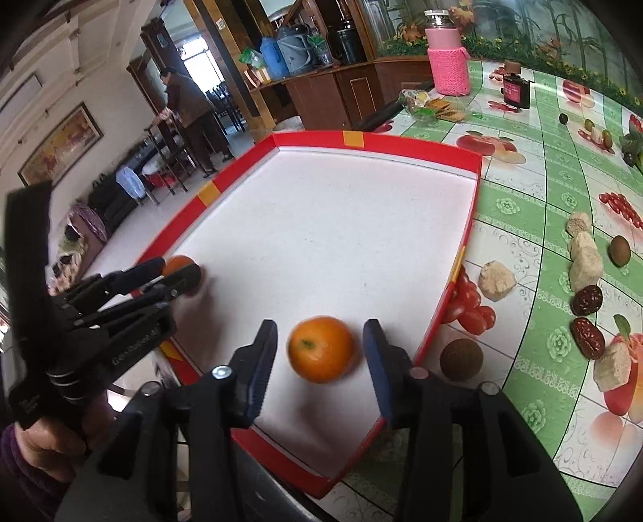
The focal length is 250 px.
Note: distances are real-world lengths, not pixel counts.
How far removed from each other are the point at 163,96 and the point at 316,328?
473.3 cm

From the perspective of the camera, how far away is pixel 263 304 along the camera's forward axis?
0.553 feet

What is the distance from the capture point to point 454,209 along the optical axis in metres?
0.171

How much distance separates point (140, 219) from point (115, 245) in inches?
21.88

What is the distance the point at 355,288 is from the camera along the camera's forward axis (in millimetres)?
156

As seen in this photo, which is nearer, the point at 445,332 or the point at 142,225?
the point at 445,332

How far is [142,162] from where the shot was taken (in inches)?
94.92

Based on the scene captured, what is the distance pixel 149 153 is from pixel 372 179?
131.49 inches

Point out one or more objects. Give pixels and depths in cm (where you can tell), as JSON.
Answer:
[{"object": "small dark box", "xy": [517, 90]}, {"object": "green fruit-print cloth", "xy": [535, 201]}, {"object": "snack bag", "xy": [430, 105], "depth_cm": 25.7}, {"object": "pink knit-covered jar", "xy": [447, 60]}]

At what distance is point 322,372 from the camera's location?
109mm

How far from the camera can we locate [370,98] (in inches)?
47.28

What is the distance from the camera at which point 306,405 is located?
12.1 centimetres

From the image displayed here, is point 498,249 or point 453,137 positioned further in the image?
point 453,137

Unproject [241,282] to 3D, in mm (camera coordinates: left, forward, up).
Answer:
(60, 187, -13)

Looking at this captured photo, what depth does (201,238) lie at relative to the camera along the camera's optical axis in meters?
0.242

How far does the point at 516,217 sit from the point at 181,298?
11.71 inches

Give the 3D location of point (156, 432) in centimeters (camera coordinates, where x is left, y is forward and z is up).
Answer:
(4.5, 4.6, -4.7)

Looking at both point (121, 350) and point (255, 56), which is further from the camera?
point (255, 56)
